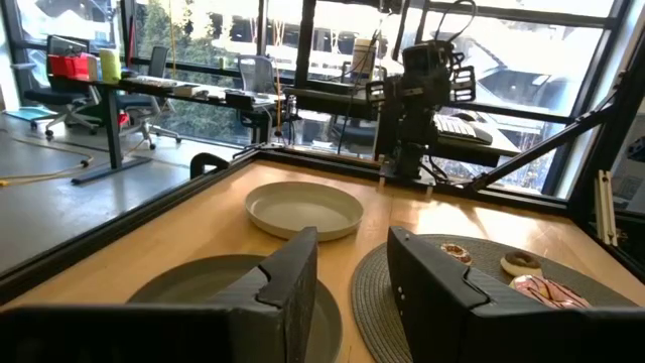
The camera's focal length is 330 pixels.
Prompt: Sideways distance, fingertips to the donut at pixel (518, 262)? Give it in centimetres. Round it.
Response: About 25 centimetres to the right.

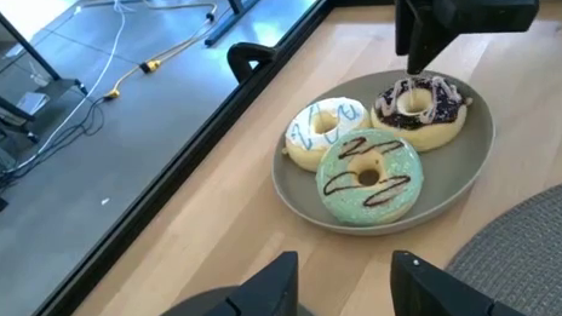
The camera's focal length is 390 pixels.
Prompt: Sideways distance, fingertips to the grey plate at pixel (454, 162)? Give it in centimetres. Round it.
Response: About 12 centimetres to the right.

